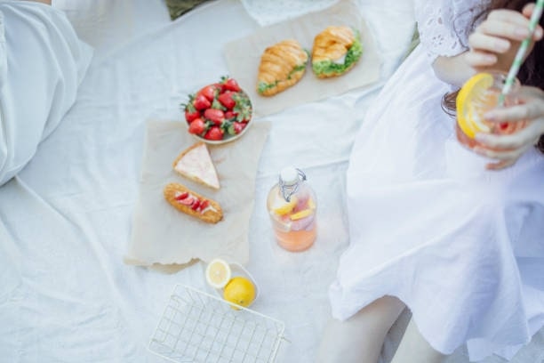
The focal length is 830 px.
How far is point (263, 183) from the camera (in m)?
1.660
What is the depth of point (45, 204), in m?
1.639
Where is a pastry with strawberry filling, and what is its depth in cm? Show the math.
Location: (193, 203)
Opposite edges: (164, 189), (222, 218)
Apparent size = √((222 − 164)² + (218 − 189)²) = 65 px
Real size ≈ 12.5 cm
Distance from the camera = focal length × real size / apparent size = 830 × 12.5 / 65 = 159.6 cm
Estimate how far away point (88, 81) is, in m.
1.820
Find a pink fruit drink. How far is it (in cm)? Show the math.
Location: (292, 211)
Opposite edges: (288, 166), (297, 251)
Apparent size = √((297 − 288)² + (251 − 166)²) = 85 px
Real size ≈ 15.4 cm
Distance from the camera = focal length × real size / apparent size = 830 × 15.4 / 85 = 150.4 cm
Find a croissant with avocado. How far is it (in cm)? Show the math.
Location: (281, 67)
Opposite edges: (260, 93), (299, 44)
Apparent size = √((299 − 260)² + (93 − 44)²) = 63 px
Real size ≈ 13.4 cm
Distance from the camera = focal length × real size / apparent size = 830 × 13.4 / 63 = 176.5 cm
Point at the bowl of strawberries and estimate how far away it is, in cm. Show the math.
Location: (218, 112)
Opposite edges: (188, 128), (248, 96)
Apparent size = √((248 − 188)² + (128 − 96)²) = 68 px
Real size ≈ 14.1 cm
Distance from the camera = focal length × real size / apparent size = 830 × 14.1 / 68 = 172.1 cm
